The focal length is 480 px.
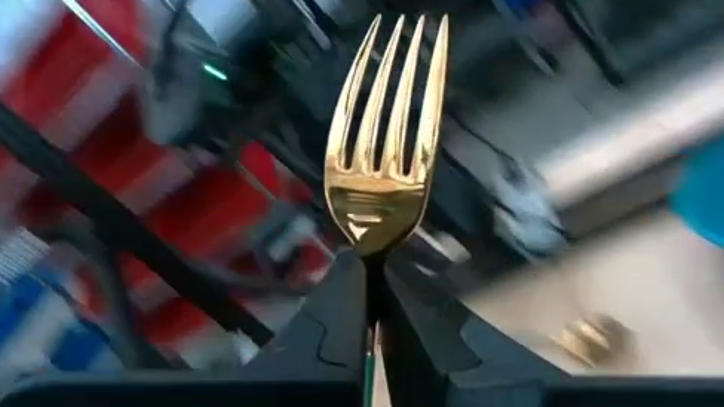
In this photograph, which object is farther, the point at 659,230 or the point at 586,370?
the point at 659,230

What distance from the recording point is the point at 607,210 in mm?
608

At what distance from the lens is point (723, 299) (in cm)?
46.2

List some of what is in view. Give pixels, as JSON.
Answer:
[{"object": "fork", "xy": [379, 196]}]

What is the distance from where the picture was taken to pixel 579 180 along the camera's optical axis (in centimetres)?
68.1

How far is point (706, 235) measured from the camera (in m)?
0.448

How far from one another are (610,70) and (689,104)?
1.913 m

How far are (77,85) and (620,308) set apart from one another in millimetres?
1718

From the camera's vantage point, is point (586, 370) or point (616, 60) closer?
point (586, 370)

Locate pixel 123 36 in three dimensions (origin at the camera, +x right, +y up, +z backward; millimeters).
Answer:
(-778, 545, -1495)

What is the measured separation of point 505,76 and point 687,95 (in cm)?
209.5

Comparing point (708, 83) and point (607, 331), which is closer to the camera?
point (607, 331)

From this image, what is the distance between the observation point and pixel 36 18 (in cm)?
152.3

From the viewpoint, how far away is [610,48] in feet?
7.823

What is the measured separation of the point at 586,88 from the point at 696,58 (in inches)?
17.13

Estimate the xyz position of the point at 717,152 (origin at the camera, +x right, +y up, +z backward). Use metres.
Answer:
(0.347, 0.051, -0.494)

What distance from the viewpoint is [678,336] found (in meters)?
0.463

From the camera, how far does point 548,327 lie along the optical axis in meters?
0.556
